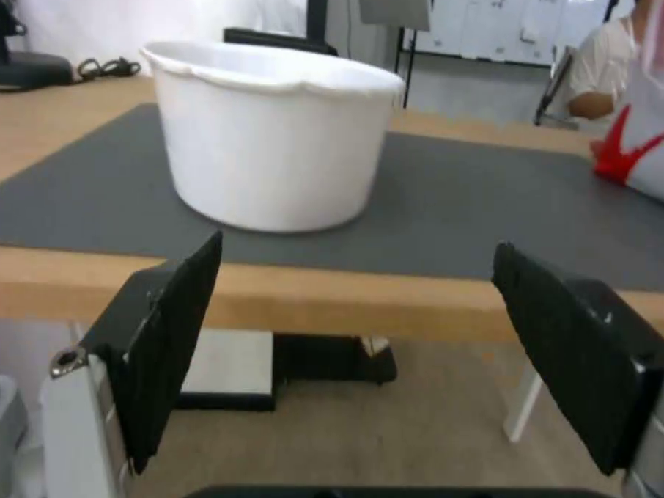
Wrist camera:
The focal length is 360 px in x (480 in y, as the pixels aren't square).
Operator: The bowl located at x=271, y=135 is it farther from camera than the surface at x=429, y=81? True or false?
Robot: false
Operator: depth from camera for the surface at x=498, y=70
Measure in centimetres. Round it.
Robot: It's about 299 centimetres away.
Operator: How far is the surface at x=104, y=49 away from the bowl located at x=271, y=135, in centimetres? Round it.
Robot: Looks like 73 centimetres.
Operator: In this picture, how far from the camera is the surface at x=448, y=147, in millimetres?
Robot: Around 589 millimetres.
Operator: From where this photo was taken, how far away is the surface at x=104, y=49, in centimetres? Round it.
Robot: I'd say 76 centimetres.
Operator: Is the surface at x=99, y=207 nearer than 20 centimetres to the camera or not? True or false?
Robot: false
